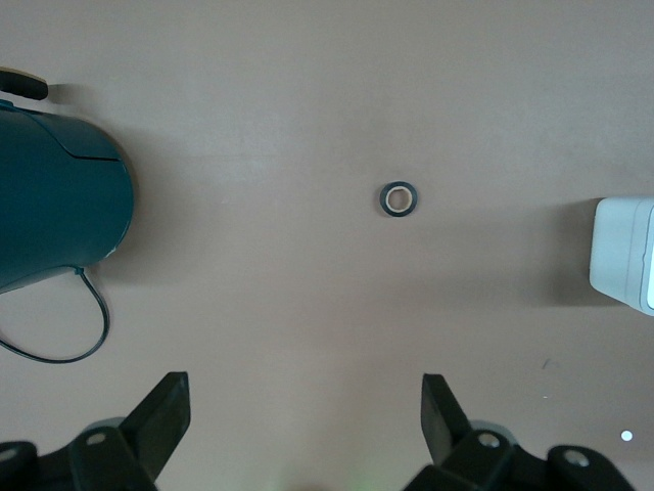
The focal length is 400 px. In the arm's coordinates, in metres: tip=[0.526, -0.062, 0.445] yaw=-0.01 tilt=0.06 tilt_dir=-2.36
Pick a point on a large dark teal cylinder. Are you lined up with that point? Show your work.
Large dark teal cylinder: pixel (66, 196)
Where the gripper would land: (335, 253)
Offset right in the picture ≈ -0.304 m
Offset up in the picture ≈ 0.092 m
Picture right, in the arm's axes = (cos(yaw), sin(yaw)) = (cos(-0.01), sin(-0.01)) = (1.000, -0.010)
Picture up, in the arm's axes = (-sin(yaw), cos(yaw)) = (0.010, 1.000)
Move = offset right × picture right + offset up × picture up = -0.304 × (1.000, -0.010) + 0.092 × (0.010, 1.000) = (-0.303, 0.095) m
Target = tip + move = (0.526, -0.062) + (-0.303, 0.095) = (0.223, 0.033) m
Distance to move = √((-0.303)² + 0.095²) = 0.318 m
Lined up (within 0.02 m)? 0.318 ≥ 0.02, so no
